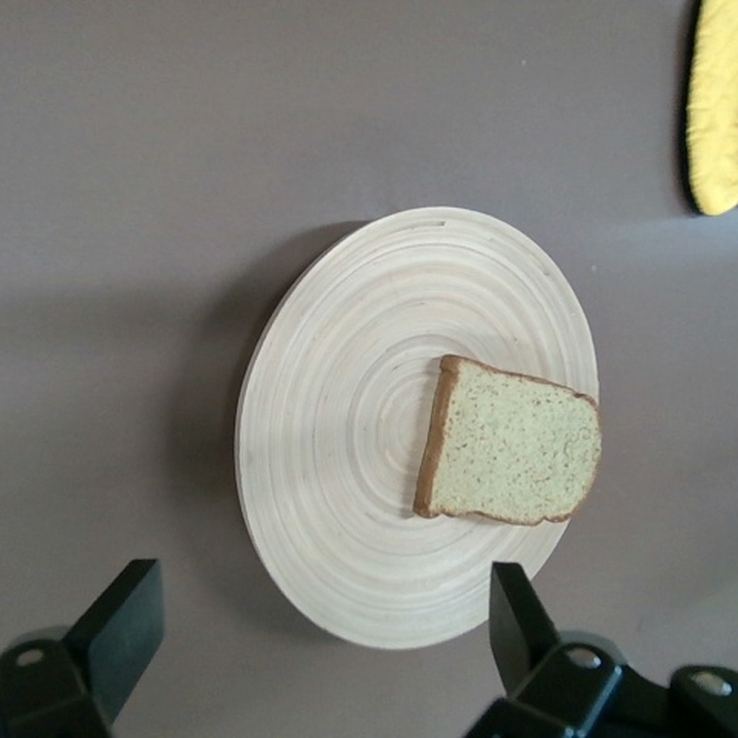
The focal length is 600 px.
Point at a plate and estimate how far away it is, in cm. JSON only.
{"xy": [326, 462], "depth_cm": 39.4}
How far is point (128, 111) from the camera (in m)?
0.326
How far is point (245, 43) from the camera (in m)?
0.354
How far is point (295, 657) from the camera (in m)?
0.421
